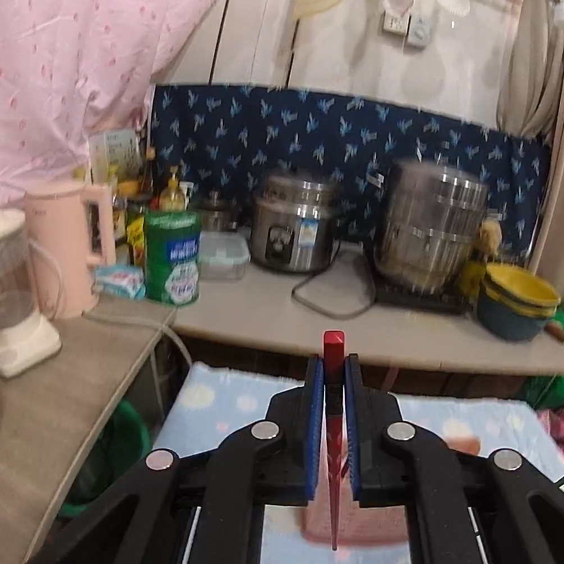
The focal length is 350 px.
In a Ken Burns effect going from the rice cooker to the pink kettle, does the view drift left or right?
A: right B: left
B
If a depth cutoff kept only the closer of the pink kettle and the rice cooker, would the pink kettle be kept?
A: yes B: no
A
Rebuilding this photo as paper cutout layers, should the pink kettle be placed behind the rice cooker?
A: yes B: no
B
If a robot wrongly reported which side of the pink kettle the rice cooker is on, what did it report, left or right?
A: left B: right
A
Suppose the picture is shown in a mirror. Does the green tin located at (173, 258) then appear on the left?
A: yes B: no
B
Assuming x increases rightward, does the steel steamer pot located at (433, 225) have a larger x-coordinate than the image's centre pixel?
A: no B: yes
B
